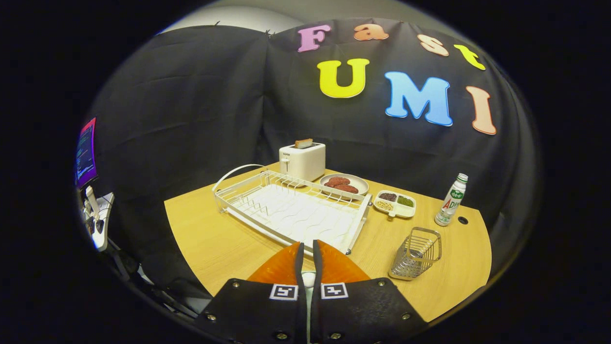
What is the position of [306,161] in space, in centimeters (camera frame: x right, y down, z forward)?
(0.5, -4.8, 60.8)

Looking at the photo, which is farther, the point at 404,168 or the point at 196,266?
the point at 404,168

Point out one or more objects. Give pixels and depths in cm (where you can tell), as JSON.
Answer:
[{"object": "small divided tray", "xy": [395, 203], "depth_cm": 48.0}, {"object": "tabletop", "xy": [213, 240], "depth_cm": 32.0}, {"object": "white toaster", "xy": [303, 161], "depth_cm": 58.8}, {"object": "round plate", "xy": [358, 181], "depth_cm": 66.2}, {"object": "white bottle", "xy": [451, 200]}, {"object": "white dish rack", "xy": [291, 210], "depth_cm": 45.8}]

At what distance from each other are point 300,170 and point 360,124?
1.398ft

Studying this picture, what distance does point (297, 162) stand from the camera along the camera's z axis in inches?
22.83

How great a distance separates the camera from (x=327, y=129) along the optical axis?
0.849m

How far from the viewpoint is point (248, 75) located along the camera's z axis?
2.653 ft

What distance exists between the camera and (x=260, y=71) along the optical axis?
2.796 ft

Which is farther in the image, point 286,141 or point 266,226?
point 286,141

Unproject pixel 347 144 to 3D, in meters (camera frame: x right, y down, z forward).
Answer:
(0.224, -0.167, 0.819)

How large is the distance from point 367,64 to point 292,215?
0.870 metres

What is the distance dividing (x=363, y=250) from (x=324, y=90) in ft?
2.820

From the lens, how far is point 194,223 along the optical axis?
0.376m

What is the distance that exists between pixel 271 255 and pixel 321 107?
2.708 ft

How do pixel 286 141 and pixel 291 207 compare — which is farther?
pixel 286 141

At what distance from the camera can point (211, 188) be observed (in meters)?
0.599

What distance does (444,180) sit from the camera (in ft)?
1.849

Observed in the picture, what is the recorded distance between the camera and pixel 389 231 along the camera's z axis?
1.196ft
